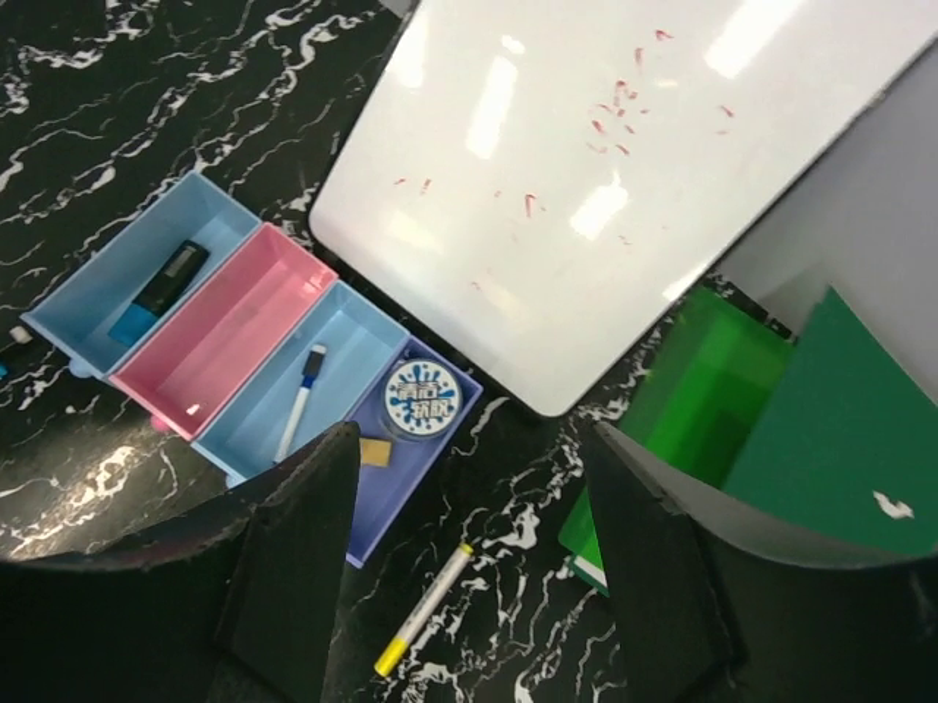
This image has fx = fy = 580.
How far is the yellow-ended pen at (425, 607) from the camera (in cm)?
45.9
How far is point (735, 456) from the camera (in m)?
0.574
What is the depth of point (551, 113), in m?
0.420
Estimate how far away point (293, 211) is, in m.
0.544
